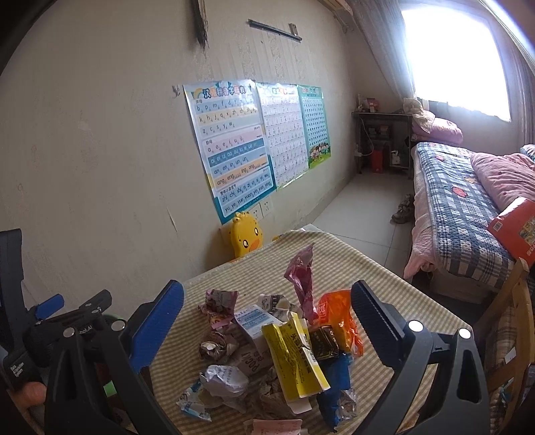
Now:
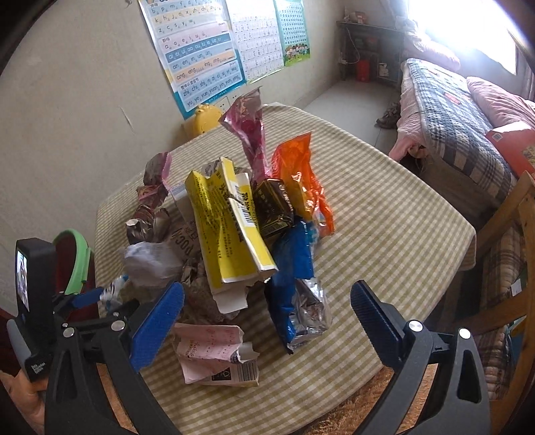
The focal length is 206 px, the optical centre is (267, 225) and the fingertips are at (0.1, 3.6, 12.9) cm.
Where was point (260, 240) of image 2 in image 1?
[320, 371]
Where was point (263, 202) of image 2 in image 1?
[317, 340]
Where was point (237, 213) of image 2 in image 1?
[308, 357]
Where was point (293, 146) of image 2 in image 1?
[338, 298]
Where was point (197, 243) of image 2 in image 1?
[262, 363]
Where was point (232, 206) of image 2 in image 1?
[304, 352]
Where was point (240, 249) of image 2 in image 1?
[308, 377]
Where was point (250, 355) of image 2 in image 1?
out of view
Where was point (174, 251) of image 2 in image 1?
[241, 368]
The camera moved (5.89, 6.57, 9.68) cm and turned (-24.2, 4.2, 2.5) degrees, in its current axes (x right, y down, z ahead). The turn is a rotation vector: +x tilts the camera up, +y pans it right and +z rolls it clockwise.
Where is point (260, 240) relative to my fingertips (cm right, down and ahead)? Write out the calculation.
Match in image 1: (320, 371)
Lens distortion: too large to triangulate
Depth ≈ 15.7 cm
Right of the camera = (x − centre x) × depth ÷ focal length = (260 − 267) × 15.7 ÷ 206 = -0.5 cm
Down from the camera = (y − centre y) × depth ÷ focal length = (240 − 225) × 15.7 ÷ 206 = 1.1 cm
From the fingertips = (right, down, depth) − fingertips = (-0.5, 1.1, 15.7) − (0.1, 3.6, 12.9) = (-0.6, -2.5, 2.8) cm
Between the fingers? no
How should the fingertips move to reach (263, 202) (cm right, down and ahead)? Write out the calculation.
Match in image 1: (317, 340)
Lens distortion: too large to triangulate
Depth ≈ 20.2 cm
Right of the camera = (x − centre x) × depth ÷ focal length = (263 − 267) × 20.2 ÷ 206 = -0.4 cm
Down from the camera = (y − centre y) × depth ÷ focal length = (202 − 225) × 20.2 ÷ 206 = -2.3 cm
From the fingertips = (right, down, depth) − fingertips = (-0.4, -2.3, 20.2) − (0.1, 3.6, 12.9) = (-0.5, -5.9, 7.3) cm
Between the fingers? no
